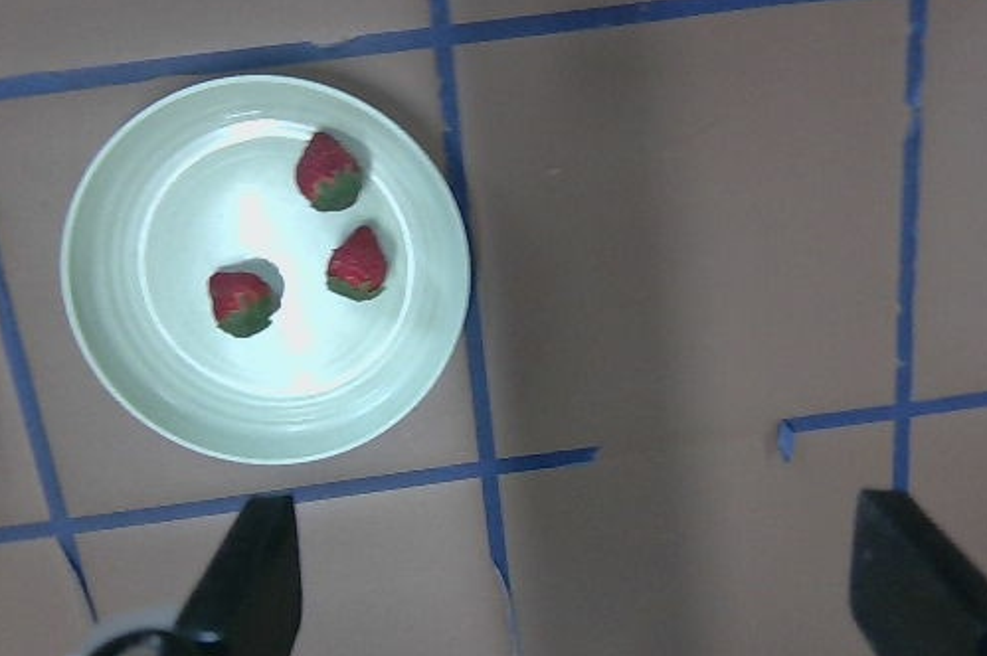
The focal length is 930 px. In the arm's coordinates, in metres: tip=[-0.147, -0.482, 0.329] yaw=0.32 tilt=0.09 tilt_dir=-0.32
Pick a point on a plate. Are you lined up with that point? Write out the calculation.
Plate: pixel (190, 194)
Spot straight below the gripper: (495, 200)
Error right in the image ≈ -0.151 m
Error up in the image ≈ 0.008 m
Image right, in the arm's axes = (cos(yaw), sin(yaw)) = (cos(0.32), sin(0.32)) = (0.949, 0.315)
Image up, in the arm's axes = (-sin(yaw), cos(yaw)) = (-0.315, 0.949)
Move = error right × image right + error up × image up = -0.151 × (0.949, 0.315) + 0.008 × (-0.315, 0.949) = (-0.146, -0.040) m
Target = tip + move = (-0.147, -0.482) + (-0.146, -0.040) = (-0.293, -0.522) m
Distance to move = √((-0.146)² + (-0.040)²) = 0.151 m
Lined up (within 0.02 m)? 0.151 ≥ 0.02, so no
